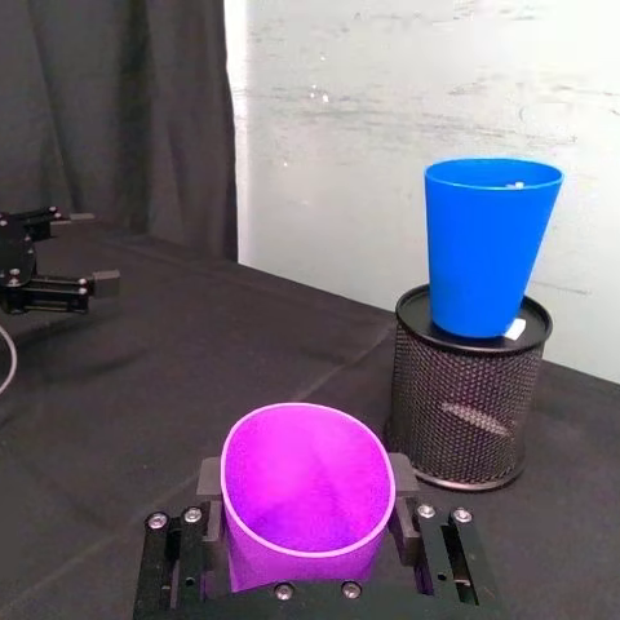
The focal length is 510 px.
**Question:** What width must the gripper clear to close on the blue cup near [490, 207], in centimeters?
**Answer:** 5.0 cm.

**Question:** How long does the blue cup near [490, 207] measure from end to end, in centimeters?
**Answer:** 9.5 cm.

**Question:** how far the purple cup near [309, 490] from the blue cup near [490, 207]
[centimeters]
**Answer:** 14.6 cm.

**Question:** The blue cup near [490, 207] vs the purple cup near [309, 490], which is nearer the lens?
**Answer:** The purple cup.

